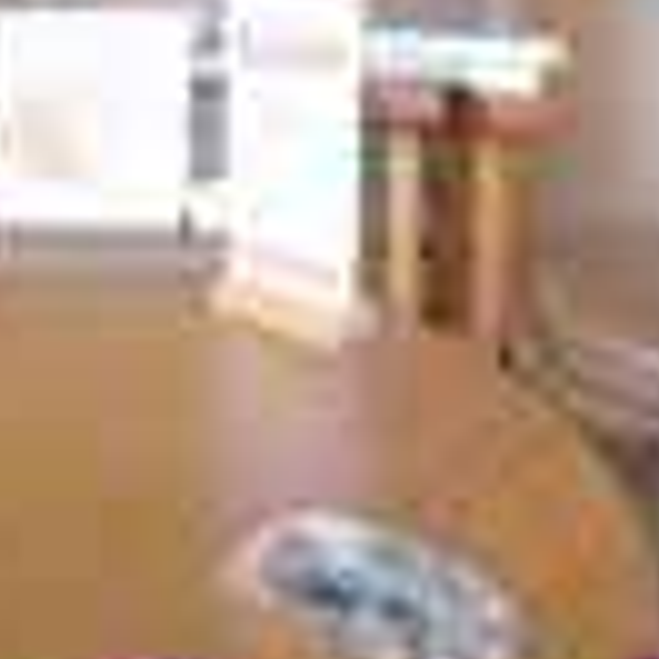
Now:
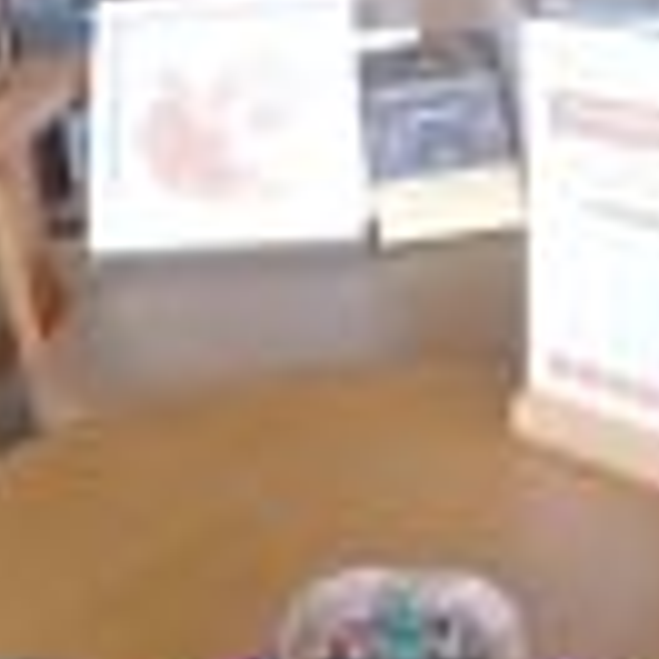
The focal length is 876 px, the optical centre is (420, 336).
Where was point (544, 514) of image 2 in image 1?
[215, 353]
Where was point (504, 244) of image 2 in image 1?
hidden
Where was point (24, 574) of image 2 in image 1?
out of view
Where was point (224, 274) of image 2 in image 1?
[55, 245]
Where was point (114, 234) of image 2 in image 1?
out of view
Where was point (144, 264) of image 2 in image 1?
out of view
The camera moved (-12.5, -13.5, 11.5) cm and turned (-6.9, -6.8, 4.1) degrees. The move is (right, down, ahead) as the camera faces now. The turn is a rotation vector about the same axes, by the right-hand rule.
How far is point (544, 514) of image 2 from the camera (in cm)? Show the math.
In image 1: (215, 353)
Lens distortion: small
Corrected for the turn = (215, 353) rotated by (6.9, 6.8, -4.1) degrees = (320, 259)
Disparity in y = 259 - 514 = -255 px
Pixels from centre = 259 - 336 = -77 px
Depth = (focal length * move down - pixels from centre * move ahead) / disparity = (876 * (-13.5) - (-77) * 11.5) / (-255) = (-11826 - (-885.5)) / (-255) = -10940.5 / (-255) = 42.9 cm
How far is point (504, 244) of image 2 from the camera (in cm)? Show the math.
In image 1: hidden, so can't triangulate
Depth by eye ≈ 89.0 cm
